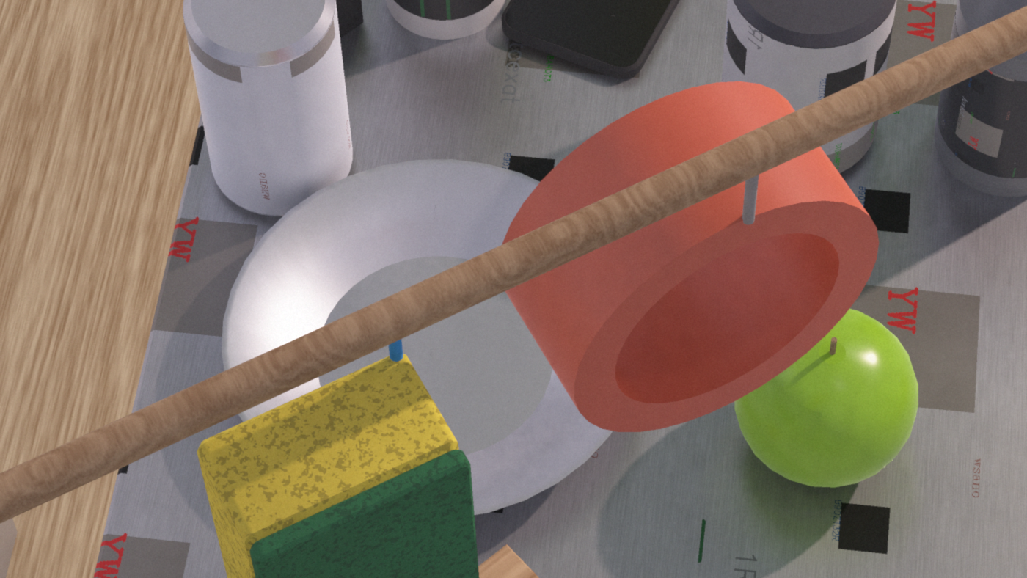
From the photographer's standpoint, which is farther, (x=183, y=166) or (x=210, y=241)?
(x=183, y=166)

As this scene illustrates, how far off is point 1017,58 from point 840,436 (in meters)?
0.187

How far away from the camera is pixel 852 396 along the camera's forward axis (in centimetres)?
117.7

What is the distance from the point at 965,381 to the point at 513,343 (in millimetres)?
201

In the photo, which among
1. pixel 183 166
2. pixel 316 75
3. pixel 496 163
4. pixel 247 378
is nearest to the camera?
pixel 247 378

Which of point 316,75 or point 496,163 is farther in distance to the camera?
point 496,163

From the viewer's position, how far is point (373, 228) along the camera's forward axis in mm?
1294

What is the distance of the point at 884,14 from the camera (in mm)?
1234

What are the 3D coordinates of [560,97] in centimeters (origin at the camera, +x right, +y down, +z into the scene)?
(2.2, -9.0, 134.6)

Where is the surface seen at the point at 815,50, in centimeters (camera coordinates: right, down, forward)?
(13.0, -10.3, 122.8)

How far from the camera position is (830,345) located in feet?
3.888

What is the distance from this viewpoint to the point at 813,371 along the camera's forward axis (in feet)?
3.871

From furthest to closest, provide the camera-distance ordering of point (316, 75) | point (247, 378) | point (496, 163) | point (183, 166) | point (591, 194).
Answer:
1. point (183, 166)
2. point (496, 163)
3. point (316, 75)
4. point (591, 194)
5. point (247, 378)

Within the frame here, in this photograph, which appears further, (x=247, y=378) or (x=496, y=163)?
(x=496, y=163)

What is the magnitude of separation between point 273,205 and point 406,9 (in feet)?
0.410

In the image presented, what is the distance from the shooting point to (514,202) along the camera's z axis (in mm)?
1292

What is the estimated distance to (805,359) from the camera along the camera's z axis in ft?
3.882

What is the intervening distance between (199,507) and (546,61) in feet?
0.930

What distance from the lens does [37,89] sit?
8.119ft

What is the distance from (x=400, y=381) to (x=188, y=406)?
0.202 feet

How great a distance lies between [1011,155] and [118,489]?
1.398 feet

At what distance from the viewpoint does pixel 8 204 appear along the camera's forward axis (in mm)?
2410

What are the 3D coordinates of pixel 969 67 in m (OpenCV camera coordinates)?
(0.125, -0.061, 0.782)
